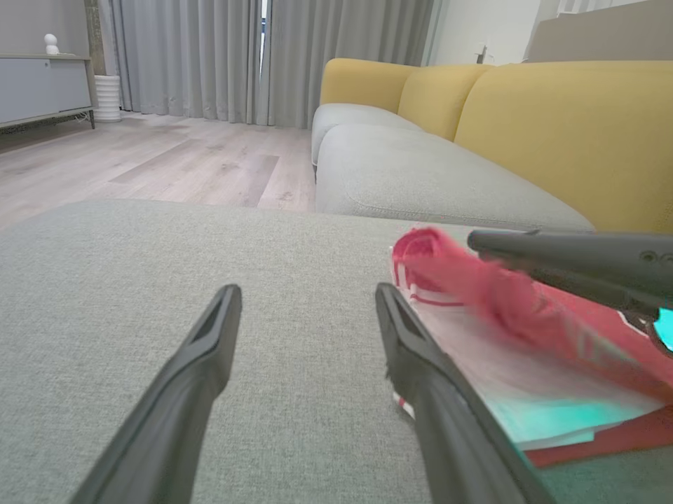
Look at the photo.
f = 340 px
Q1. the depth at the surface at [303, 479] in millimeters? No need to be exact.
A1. 162 millimeters.

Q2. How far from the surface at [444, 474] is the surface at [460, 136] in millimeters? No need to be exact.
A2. 1710 millimeters.

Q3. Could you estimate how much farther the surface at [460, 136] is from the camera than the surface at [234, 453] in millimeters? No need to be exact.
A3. 1425 millimeters.

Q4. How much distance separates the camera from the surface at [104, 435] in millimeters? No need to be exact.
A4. 161 millimeters.

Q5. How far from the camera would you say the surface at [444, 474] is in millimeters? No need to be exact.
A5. 63 millimeters.

